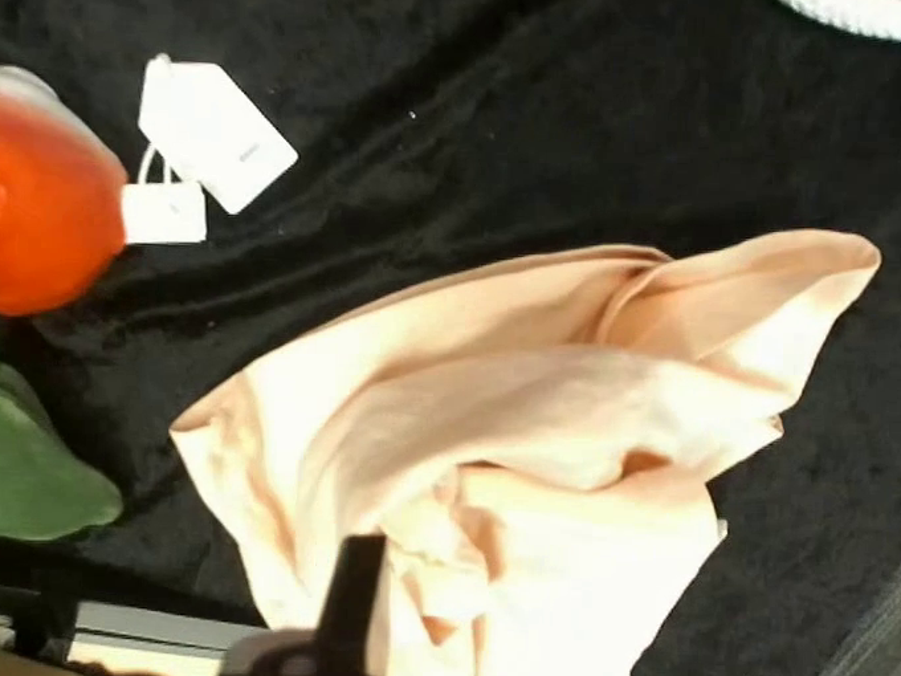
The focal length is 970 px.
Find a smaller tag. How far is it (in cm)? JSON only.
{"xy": [162, 204], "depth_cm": 32.6}
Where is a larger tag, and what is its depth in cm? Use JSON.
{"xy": [215, 138], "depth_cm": 34.3}
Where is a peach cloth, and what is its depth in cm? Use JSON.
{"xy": [502, 419], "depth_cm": 33.8}
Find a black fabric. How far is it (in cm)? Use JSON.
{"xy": [533, 101], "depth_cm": 34.3}
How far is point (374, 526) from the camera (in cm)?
33.7
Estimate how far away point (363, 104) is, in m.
0.34
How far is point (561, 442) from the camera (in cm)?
33.9
